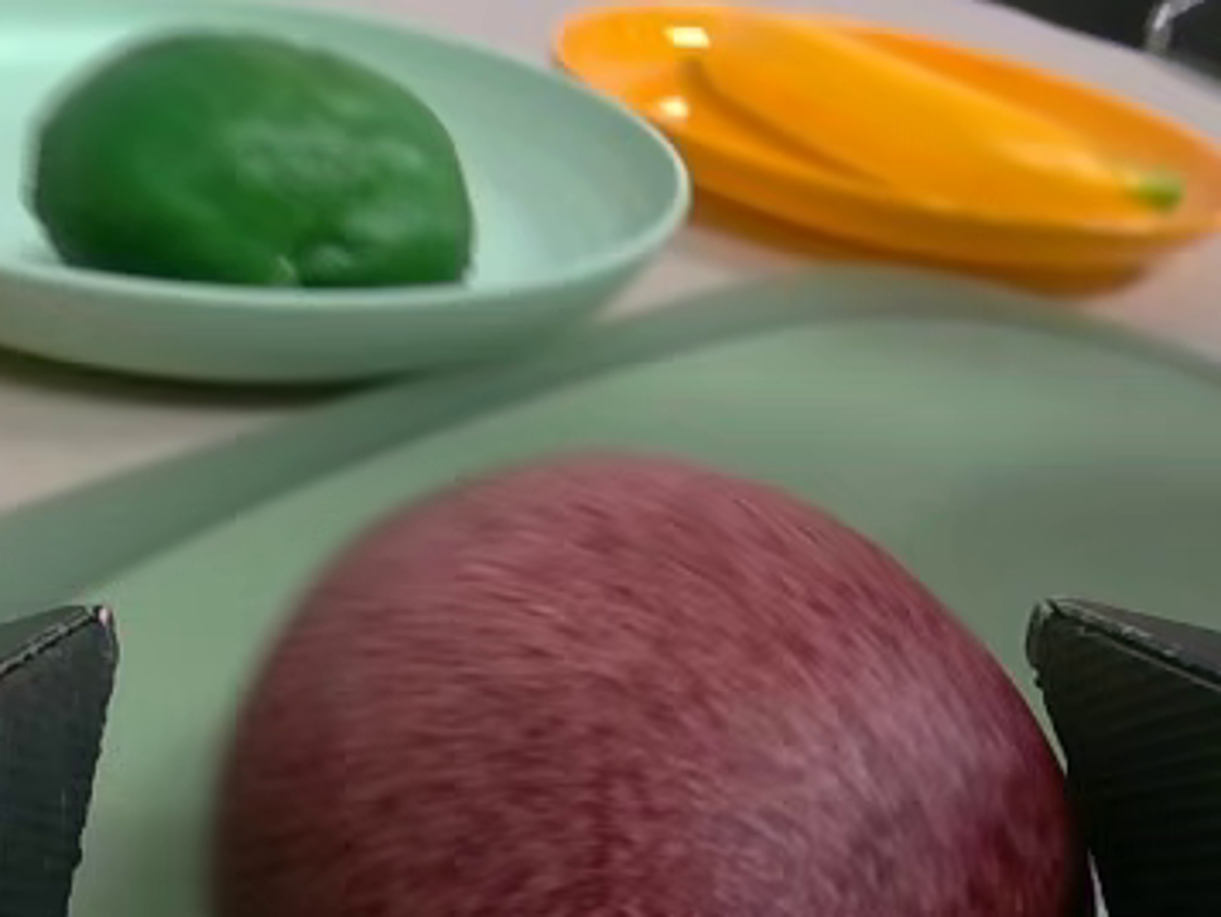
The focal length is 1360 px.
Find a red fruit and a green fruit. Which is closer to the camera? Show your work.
Red fruit: pixel (654, 905), depth ≈ 8.1 cm
Green fruit: pixel (206, 159), depth ≈ 22.0 cm
Compare the depths: 8.1 < 22.0
Answer: red fruit
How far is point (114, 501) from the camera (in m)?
0.20
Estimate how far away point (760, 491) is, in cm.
10.8
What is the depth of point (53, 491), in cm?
19.6
